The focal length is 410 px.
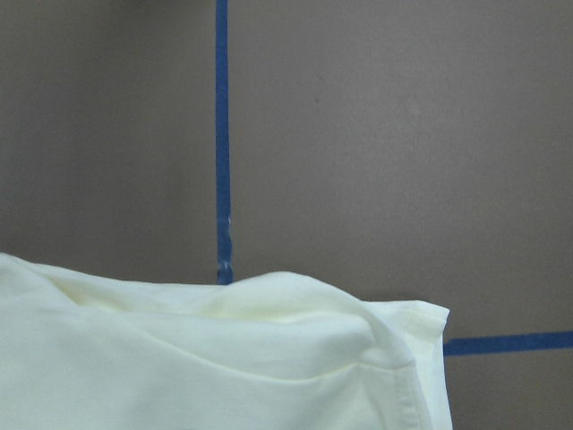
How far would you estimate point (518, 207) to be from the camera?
28.3 cm

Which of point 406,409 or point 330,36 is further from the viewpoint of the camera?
point 330,36

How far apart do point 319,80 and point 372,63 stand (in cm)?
4.6

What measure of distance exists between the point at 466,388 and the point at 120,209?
0.819 ft

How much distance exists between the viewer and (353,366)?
21.5 centimetres

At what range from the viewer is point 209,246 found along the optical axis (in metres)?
0.278

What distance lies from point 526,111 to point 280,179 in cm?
19.1

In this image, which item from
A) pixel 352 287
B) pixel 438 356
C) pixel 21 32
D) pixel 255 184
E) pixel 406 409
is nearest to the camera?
pixel 406 409

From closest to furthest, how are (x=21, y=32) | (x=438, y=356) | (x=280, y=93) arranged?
(x=438, y=356) < (x=280, y=93) < (x=21, y=32)

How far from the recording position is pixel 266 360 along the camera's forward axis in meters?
0.230

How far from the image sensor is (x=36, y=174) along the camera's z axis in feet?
0.983

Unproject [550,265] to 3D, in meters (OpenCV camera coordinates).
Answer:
(0.170, 0.034, 0.268)

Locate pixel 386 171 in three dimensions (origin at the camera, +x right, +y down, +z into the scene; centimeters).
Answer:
(7.0, -3.0, 29.4)

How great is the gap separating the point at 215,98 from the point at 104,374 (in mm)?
204

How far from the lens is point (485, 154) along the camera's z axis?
29.7cm

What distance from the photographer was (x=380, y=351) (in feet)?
0.709

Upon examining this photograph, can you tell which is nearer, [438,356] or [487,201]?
[438,356]

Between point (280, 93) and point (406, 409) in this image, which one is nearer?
point (406, 409)

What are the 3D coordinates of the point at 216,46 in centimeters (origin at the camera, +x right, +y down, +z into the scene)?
(-5.8, -13.6, 33.6)

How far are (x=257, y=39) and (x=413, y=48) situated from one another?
12.6cm

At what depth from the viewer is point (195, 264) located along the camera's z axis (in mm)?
274

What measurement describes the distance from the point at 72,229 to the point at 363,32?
26.9 cm

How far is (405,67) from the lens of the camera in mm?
325
